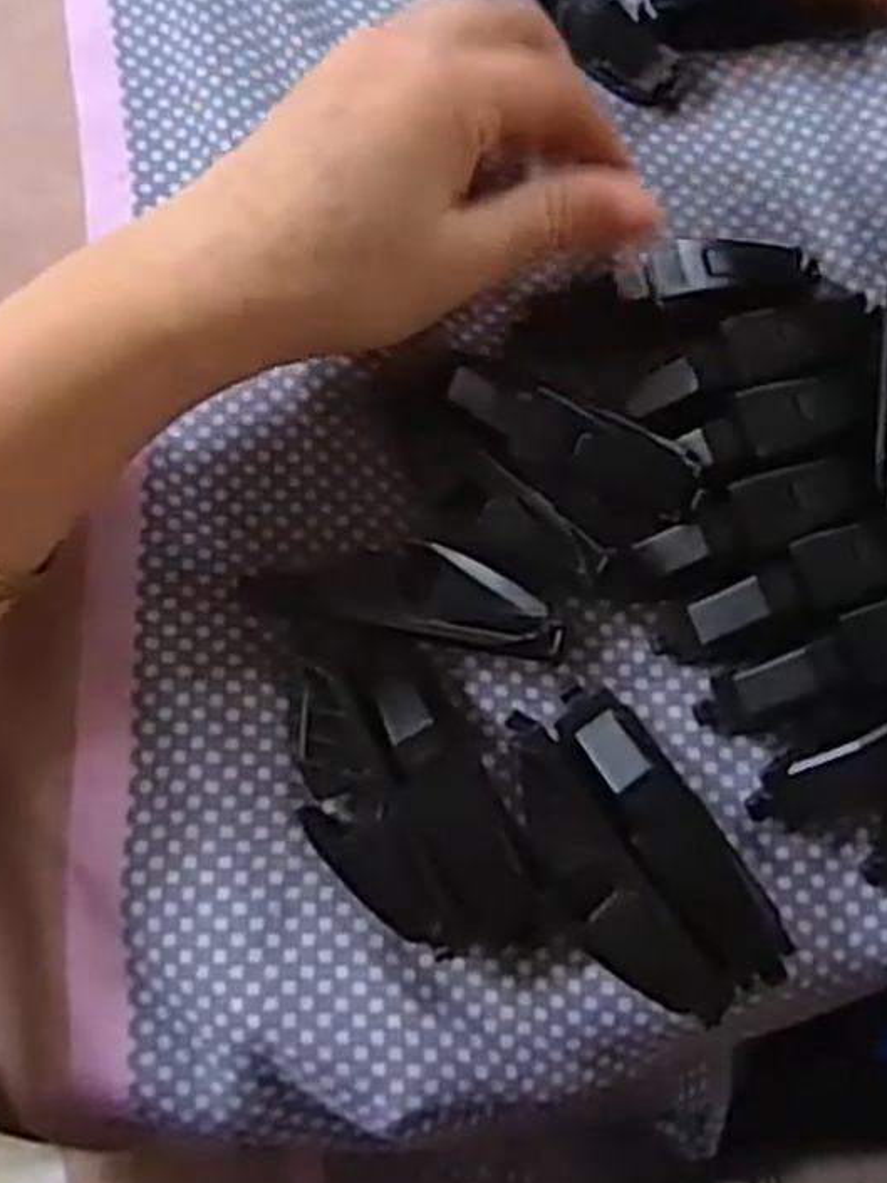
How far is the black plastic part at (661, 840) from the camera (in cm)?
28.4
